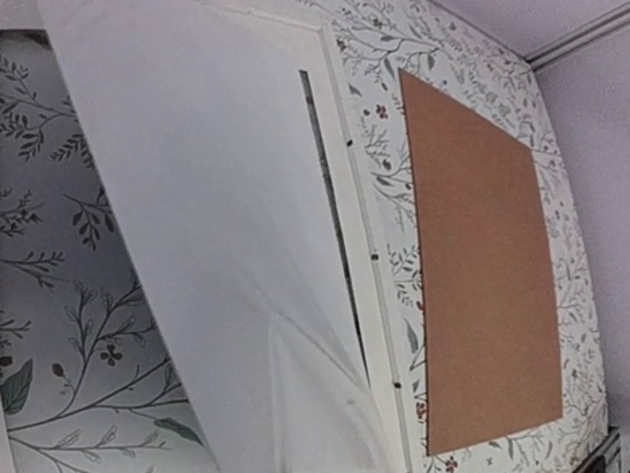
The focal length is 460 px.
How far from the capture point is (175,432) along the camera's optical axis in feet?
0.817

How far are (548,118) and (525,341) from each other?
1.539 ft

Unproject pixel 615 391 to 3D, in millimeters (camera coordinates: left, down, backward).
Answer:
(-551, 270, -676)

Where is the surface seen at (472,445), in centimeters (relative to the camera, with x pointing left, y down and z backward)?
(-16.0, 20.6, -40.7)

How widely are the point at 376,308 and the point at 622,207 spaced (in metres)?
0.604

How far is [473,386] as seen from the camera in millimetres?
426

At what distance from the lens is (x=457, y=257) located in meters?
0.459

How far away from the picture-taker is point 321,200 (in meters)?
0.352

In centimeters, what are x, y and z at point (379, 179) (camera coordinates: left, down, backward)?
(-6.0, -5.3, -41.8)

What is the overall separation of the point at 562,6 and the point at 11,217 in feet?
2.793

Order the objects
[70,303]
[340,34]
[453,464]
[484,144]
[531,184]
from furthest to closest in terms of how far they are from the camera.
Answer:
[531,184], [484,144], [340,34], [453,464], [70,303]

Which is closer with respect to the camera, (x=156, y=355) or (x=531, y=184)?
(x=156, y=355)

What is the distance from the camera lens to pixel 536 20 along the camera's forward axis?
70.6 cm

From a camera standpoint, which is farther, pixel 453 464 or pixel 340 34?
pixel 340 34

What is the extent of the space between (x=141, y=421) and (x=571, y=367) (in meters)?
0.597

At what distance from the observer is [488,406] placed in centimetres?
43.6

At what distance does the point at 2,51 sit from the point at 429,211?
396 mm

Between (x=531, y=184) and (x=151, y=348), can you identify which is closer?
(x=151, y=348)

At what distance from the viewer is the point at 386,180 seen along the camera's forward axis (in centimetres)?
42.3

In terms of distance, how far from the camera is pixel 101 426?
0.733ft

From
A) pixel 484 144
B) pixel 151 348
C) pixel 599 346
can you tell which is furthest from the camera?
pixel 599 346

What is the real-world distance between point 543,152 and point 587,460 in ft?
1.653

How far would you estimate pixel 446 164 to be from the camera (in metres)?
0.493
